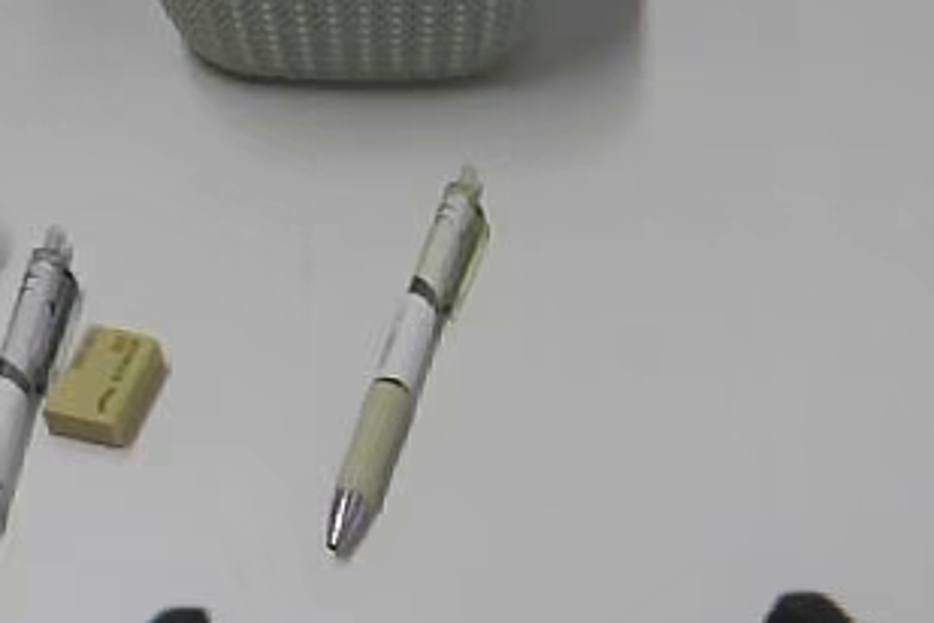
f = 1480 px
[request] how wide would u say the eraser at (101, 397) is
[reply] 0.9 inches
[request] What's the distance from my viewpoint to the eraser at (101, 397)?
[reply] 15.9 inches
